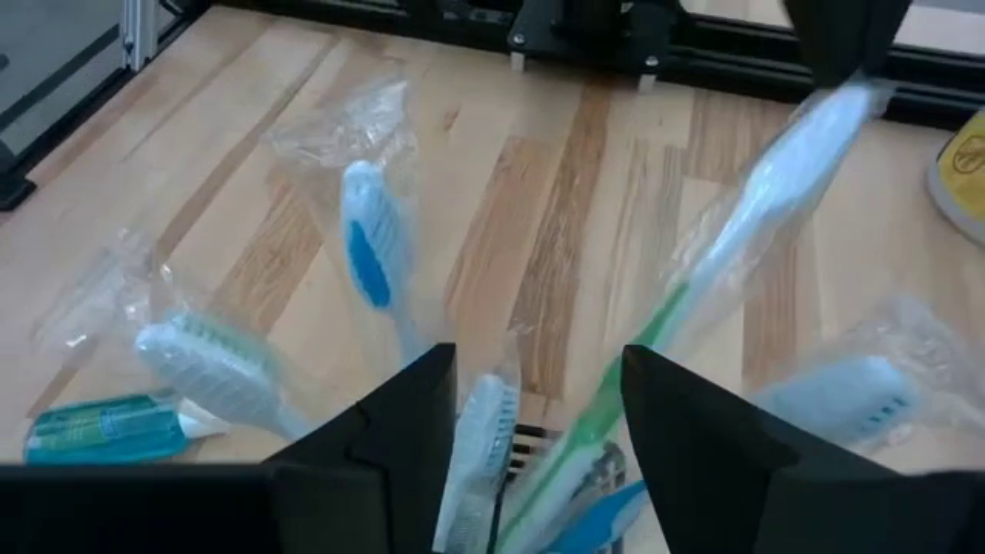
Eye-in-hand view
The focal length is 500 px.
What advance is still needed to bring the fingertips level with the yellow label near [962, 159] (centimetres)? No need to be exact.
23 cm from the fingertips.
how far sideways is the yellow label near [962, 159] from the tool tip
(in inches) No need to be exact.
Roughly 11 in right.
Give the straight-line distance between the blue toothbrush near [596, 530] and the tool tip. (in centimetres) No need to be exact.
Close to 5 cm.
